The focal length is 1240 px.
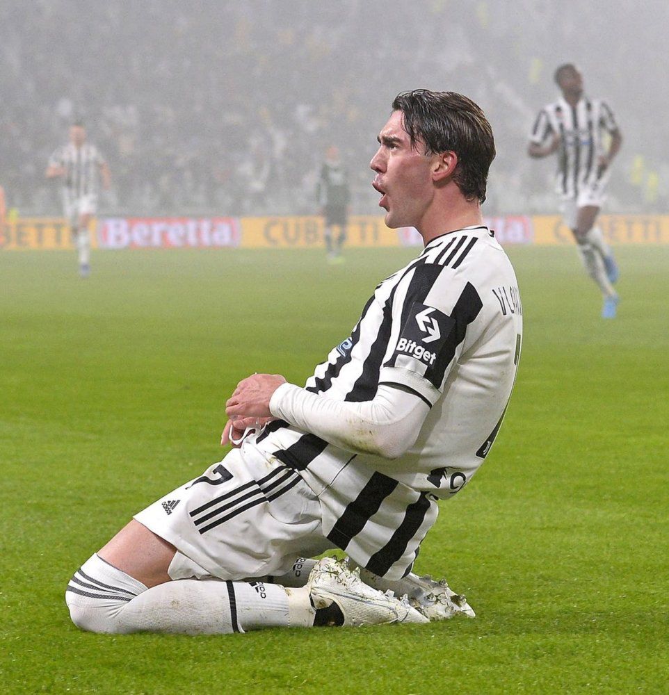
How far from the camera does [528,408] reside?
22.2 ft

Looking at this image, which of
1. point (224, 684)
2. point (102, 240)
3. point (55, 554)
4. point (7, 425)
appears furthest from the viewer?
point (102, 240)

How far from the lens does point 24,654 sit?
2.69m

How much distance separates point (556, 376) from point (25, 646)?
5777mm

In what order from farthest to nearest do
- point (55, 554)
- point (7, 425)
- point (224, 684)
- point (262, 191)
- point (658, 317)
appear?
point (262, 191) > point (658, 317) > point (7, 425) > point (55, 554) > point (224, 684)

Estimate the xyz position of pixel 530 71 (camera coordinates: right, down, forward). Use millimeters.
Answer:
(7410, -10401, 46750)

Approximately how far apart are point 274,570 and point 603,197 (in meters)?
10.2

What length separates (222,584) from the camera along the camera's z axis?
2842 millimetres

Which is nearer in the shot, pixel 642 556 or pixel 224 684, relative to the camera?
pixel 224 684

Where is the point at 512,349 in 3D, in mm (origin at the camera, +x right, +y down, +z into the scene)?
(393, 4, 2730)

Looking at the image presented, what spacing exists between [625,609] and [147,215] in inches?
1294

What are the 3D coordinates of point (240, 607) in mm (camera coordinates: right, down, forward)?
(-214, 590, 2816)

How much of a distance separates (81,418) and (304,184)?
113ft

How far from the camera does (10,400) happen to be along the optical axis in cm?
682

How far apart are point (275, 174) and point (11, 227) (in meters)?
11.2

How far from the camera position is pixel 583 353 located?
30.7ft

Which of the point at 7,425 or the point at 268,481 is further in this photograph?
the point at 7,425

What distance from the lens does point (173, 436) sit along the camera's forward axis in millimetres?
5801

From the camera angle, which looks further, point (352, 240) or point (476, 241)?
point (352, 240)

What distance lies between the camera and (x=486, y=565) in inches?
140

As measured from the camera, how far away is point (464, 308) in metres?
2.59

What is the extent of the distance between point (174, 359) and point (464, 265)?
6.43 metres

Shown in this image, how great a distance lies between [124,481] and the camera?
186 inches
